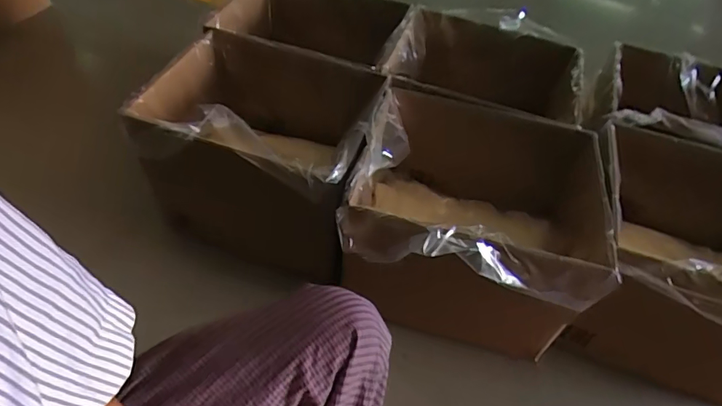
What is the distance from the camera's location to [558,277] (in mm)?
661

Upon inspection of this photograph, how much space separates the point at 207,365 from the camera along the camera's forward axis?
384 mm

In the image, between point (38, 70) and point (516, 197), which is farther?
point (38, 70)

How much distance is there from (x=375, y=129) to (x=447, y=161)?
30.0cm

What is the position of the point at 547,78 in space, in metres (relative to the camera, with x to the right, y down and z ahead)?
(0.446, -0.296, 1.106)

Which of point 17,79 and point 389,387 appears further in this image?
point 17,79

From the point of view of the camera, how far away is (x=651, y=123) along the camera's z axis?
32.88 inches

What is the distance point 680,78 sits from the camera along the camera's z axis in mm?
994

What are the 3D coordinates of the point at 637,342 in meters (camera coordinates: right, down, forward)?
(0.477, 0.241, 0.800)

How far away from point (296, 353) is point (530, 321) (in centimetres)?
54.2

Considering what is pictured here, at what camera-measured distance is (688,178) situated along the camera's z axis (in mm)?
856

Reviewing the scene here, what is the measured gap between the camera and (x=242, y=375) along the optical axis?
0.380 meters

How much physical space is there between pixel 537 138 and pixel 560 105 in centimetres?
26.4

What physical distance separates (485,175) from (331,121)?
0.380m

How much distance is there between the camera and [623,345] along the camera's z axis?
81.2 cm

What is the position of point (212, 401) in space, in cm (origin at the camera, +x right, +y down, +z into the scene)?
(-11.9, 15.8, 37.0)

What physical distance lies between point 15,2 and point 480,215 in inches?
51.69

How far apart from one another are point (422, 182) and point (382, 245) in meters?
0.379

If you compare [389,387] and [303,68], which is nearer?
[389,387]

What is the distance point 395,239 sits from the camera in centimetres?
68.3

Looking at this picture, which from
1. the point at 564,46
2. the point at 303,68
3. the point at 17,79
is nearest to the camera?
the point at 303,68

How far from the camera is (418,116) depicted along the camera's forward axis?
3.064 ft

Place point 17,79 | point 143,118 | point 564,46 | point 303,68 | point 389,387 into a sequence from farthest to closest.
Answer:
point 17,79 > point 564,46 > point 303,68 > point 389,387 > point 143,118
